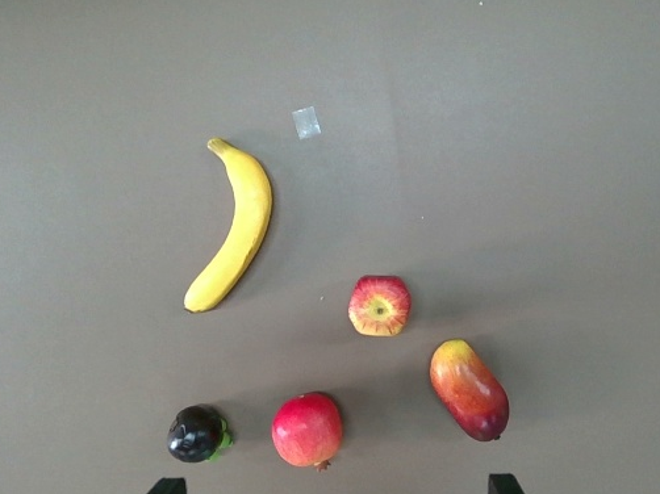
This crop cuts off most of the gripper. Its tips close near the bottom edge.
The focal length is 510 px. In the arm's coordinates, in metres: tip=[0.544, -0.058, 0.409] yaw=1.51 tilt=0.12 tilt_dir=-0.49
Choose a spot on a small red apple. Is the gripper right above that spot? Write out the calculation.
Small red apple: at (380, 305)
Spot straight below the gripper: (380, 287)
Offset right in the picture ≈ -0.001 m
Offset up in the picture ≈ -0.018 m
Picture right, in the arm's axes = (cos(yaw), sin(yaw)) = (cos(1.51), sin(1.51)) = (0.061, 0.998)
Picture up, in the arm's axes = (-sin(yaw), cos(yaw)) = (-0.998, 0.061)
Move = offset right × picture right + offset up × picture up = -0.001 × (0.061, 0.998) + (-0.018) × (-0.998, 0.061) = (0.018, -0.002) m
Target = tip + move = (0.544, -0.058) + (0.018, -0.002) = (0.562, -0.060) m
Length of the move = √(0.018² + (-0.002)²) = 0.018 m
Lined up (within 0.02 m)? 0.018 < 0.02, so yes
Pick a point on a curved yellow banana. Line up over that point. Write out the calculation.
Curved yellow banana: at (233, 229)
Spot straight below the gripper: (380, 287)
Offset right in the picture ≈ -0.155 m
Offset up in the picture ≈ 0.060 m
Picture right, in the arm's axes = (cos(yaw), sin(yaw)) = (cos(1.51), sin(1.51)) = (0.061, 0.998)
Picture up, in the arm's axes = (-sin(yaw), cos(yaw)) = (-0.998, 0.061)
Move = offset right × picture right + offset up × picture up = -0.155 × (0.061, 0.998) + 0.060 × (-0.998, 0.061) = (-0.069, -0.151) m
Target = tip + move = (0.544, -0.058) + (-0.069, -0.151) = (0.475, -0.209) m
Length of the move = √((-0.069)² + (-0.151)²) = 0.166 m
Lined up before moving (within 0.02 m)? 0.166 ≥ 0.02, so no
